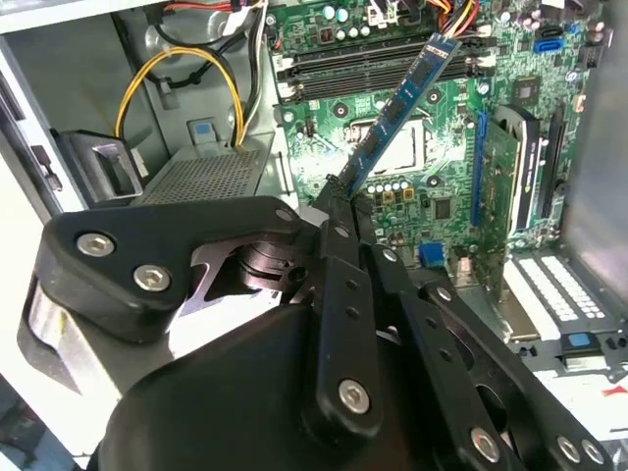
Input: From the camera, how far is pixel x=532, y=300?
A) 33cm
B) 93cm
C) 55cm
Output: A) 33cm
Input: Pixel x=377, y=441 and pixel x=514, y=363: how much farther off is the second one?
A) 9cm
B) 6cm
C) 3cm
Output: C) 3cm
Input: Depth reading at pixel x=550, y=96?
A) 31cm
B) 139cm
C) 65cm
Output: A) 31cm
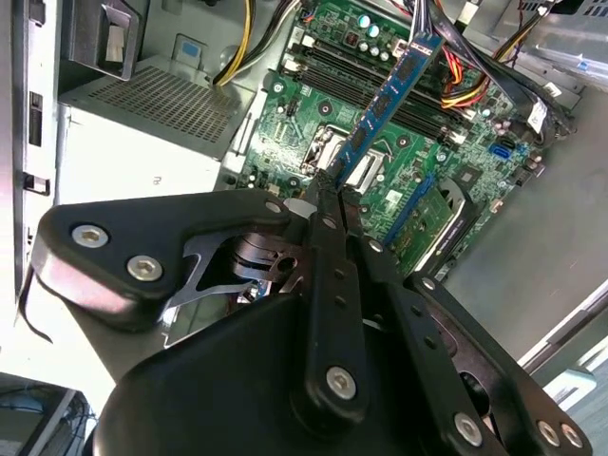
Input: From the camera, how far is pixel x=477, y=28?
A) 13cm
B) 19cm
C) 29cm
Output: C) 29cm
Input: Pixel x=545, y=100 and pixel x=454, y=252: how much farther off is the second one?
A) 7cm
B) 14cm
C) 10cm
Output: B) 14cm
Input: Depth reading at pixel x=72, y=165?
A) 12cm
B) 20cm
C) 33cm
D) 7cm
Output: B) 20cm
